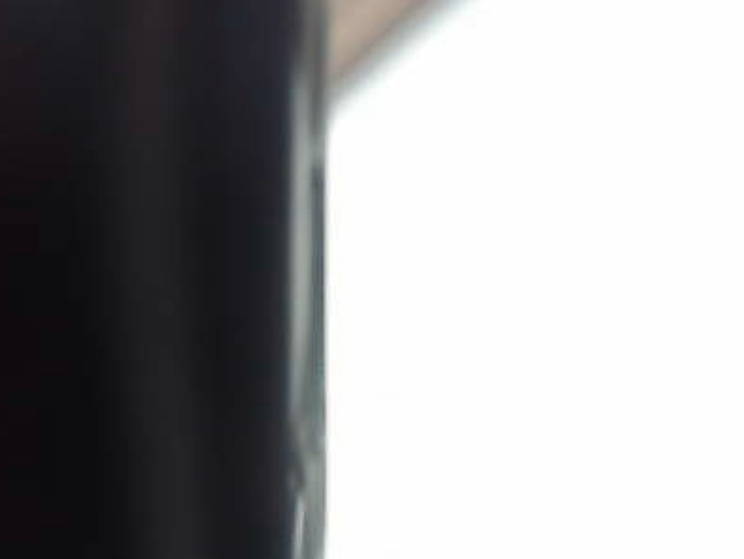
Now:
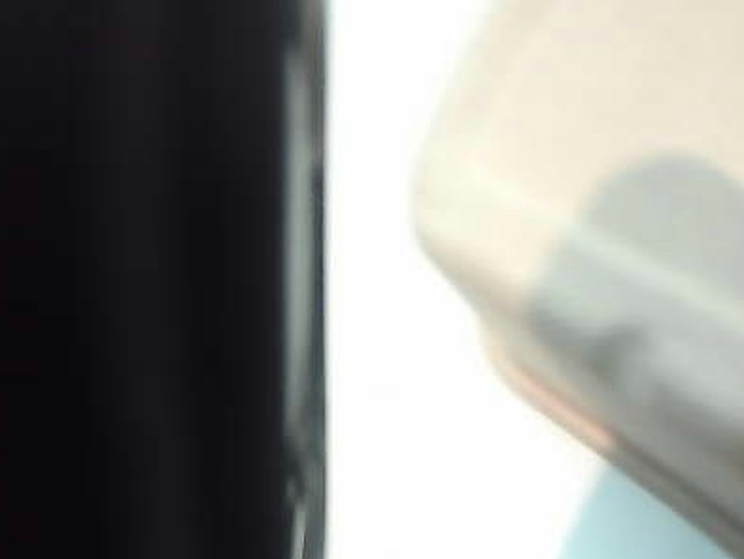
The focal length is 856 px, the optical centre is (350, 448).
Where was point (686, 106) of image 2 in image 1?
out of view
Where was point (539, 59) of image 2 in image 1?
out of view
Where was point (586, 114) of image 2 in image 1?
out of view
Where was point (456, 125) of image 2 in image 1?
out of view
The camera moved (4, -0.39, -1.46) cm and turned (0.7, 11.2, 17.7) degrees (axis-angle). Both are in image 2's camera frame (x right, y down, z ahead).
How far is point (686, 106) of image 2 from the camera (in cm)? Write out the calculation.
Same point in image 1: out of view, so can't triangulate
Estimated depth ≈ 13.0 cm
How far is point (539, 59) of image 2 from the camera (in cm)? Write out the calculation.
Same point in image 1: out of view, so can't triangulate
Estimated depth ≈ 15.6 cm
